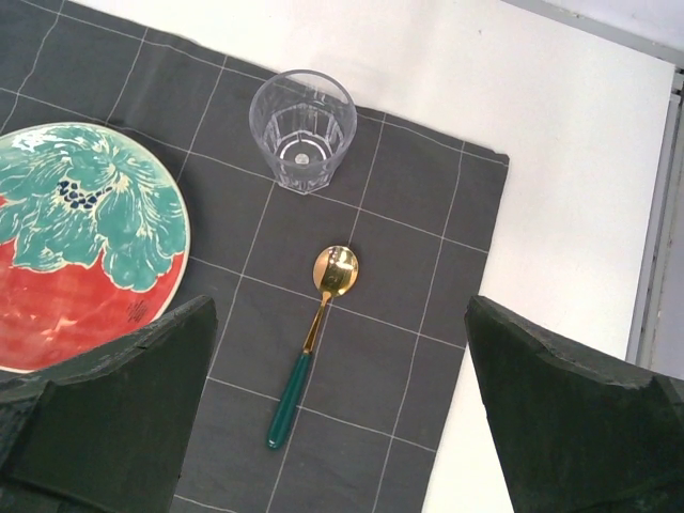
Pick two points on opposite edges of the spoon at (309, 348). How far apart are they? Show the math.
Physical span ≈ 18.4 cm
Endpoints: (276, 448), (343, 247)
Span in pixels = √((343 − 276)² + (448 − 247)²) = 212 px
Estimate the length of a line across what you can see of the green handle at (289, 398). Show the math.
Physical span ≈ 8.5 cm
Endpoints: (272, 449), (305, 353)
Span in pixels = √((305 − 272)² + (449 − 353)²) = 102 px
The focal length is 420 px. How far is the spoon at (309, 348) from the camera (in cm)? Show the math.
Distance from the camera = focal length × physical span ÷ span in pixels = 420 × 18.4 ÷ 212 = 36.5 cm
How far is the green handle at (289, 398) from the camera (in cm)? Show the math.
Distance from the camera = focal length × physical span ÷ span in pixels = 420 × 8.5 ÷ 102 = 35.0 cm
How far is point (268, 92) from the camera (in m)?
0.335
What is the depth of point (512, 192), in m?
0.432
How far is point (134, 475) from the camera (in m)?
0.090
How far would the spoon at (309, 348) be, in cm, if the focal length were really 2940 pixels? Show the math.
Distance from the camera = focal length × physical span ÷ span in pixels = 2940 × 18.4 ÷ 212 = 255.2 cm
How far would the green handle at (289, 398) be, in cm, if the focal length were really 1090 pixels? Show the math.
Distance from the camera = focal length × physical span ÷ span in pixels = 1090 × 8.5 ÷ 102 = 90.8 cm
